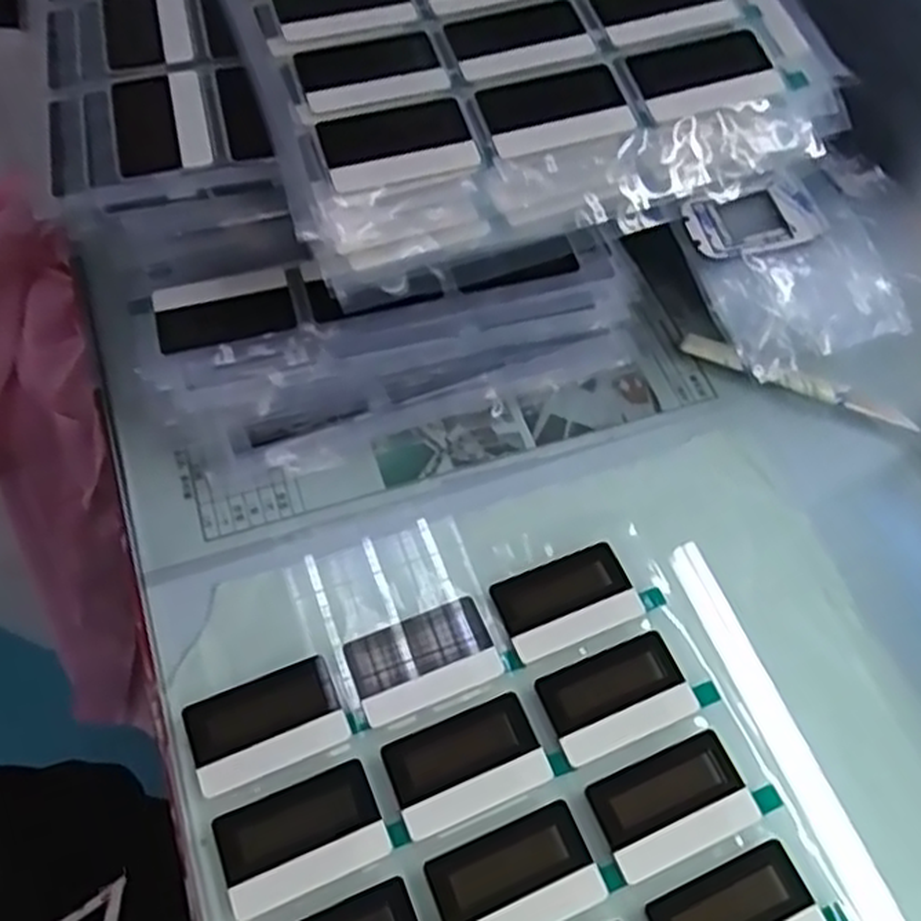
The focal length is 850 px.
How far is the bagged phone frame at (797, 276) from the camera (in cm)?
36.6
